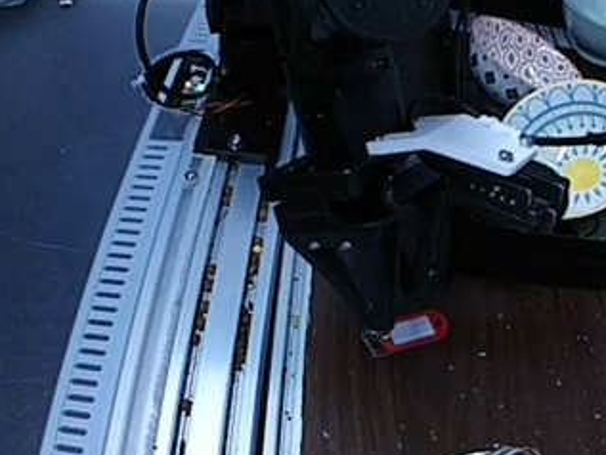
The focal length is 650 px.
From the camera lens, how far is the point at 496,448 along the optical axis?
0.368m

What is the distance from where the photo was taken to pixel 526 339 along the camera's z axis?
0.420 m

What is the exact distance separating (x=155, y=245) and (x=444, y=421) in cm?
23.1

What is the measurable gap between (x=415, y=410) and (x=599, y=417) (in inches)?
4.88

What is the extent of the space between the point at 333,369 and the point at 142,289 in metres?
0.140

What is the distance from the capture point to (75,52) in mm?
604

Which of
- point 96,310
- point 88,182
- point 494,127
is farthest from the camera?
point 88,182

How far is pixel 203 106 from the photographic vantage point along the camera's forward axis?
549 millimetres

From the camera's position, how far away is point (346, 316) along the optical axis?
42.8 centimetres

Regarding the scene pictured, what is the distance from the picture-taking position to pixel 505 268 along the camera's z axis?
416 mm

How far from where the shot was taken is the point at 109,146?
0.520m

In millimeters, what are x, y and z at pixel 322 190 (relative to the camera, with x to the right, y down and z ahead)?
(9, -18, 309)

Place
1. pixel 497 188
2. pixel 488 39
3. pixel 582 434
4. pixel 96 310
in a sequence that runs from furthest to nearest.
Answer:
pixel 488 39 → pixel 96 310 → pixel 582 434 → pixel 497 188

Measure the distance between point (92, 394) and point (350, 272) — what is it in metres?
0.181

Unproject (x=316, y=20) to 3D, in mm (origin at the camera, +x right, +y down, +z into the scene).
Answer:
(4, -81, 246)

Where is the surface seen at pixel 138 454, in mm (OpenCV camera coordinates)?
(-100, 130, 359)

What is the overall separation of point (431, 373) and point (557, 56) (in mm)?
332

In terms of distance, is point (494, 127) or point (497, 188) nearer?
point (497, 188)

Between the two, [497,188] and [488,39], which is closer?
[497,188]

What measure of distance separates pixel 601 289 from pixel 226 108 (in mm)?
334

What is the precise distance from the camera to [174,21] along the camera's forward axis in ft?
2.126

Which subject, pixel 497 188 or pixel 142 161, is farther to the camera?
pixel 142 161

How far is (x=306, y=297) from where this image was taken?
1.435 feet
